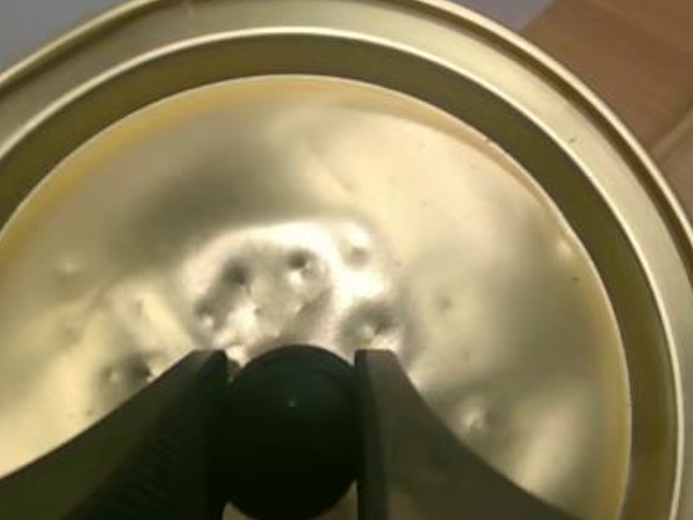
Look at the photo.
- what is distance of the spot at x=234, y=126 to the camera
Give it in mm.
- ~139 mm
- The spot at x=123, y=105 is how far from the camera, in mm?
- ~137 mm
- what is distance of the spot at x=341, y=234 to the camera
Give it in mm.
- ~138 mm
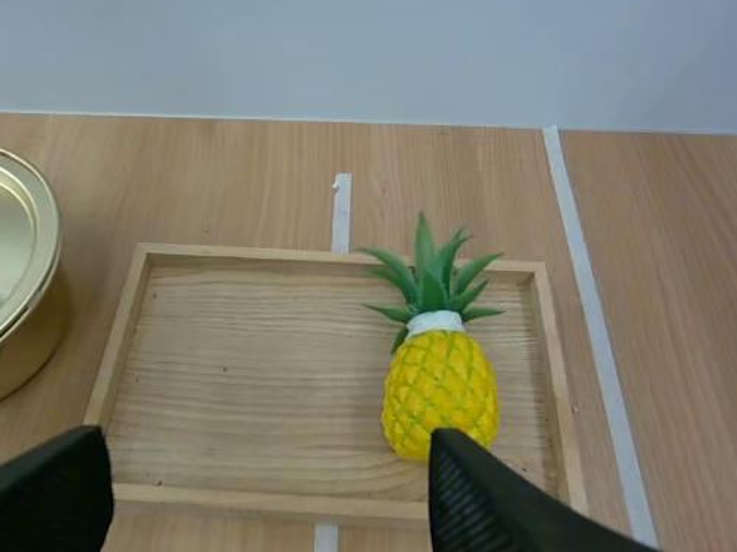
- what is distance of the spot at x=160, y=268 to the camera
Give it in mm.
- ~369 mm
- The spot at x=556, y=454 is how far from the camera, in mm?
- ~310 mm
- what is distance of the spot at x=496, y=270 to the camera
Give it in mm.
- ~365 mm
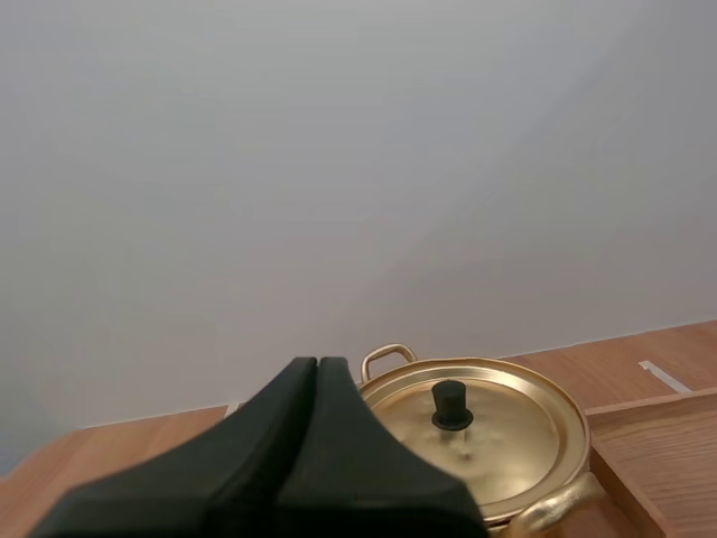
- what is distance of the spot at x=359, y=191 to the camera
Give it in mm.
- ~446 mm
- The spot at x=638, y=436 is how far from the camera, in mm?
- ~342 mm
- what is distance of the spot at x=596, y=423 to the camera
Give it in mm.
- ~356 mm
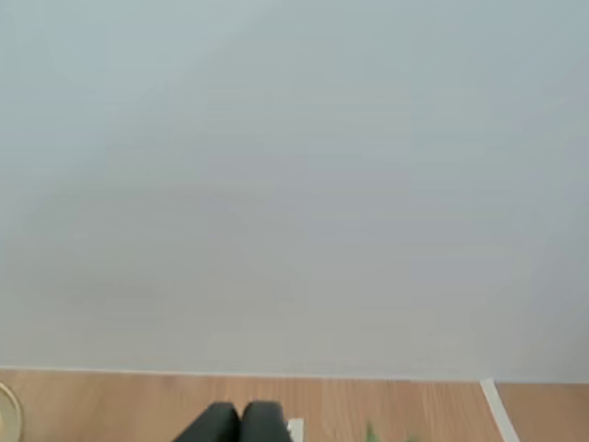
- what is distance of the spot at x=2, y=103 to the camera
Give it in mm.
- ~455 mm
- The spot at x=578, y=439 is how far from the camera, in mm?
- ~448 mm
- what is distance of the spot at x=22, y=335 to the camera
Give it in mm.
- ~523 mm
